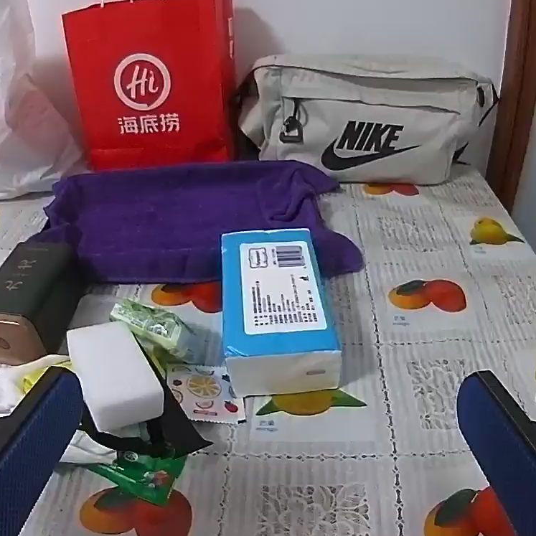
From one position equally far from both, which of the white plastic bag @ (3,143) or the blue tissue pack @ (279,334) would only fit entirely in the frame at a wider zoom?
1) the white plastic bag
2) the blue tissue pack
1)
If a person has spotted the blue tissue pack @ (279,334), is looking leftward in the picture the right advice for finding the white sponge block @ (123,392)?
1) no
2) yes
2)
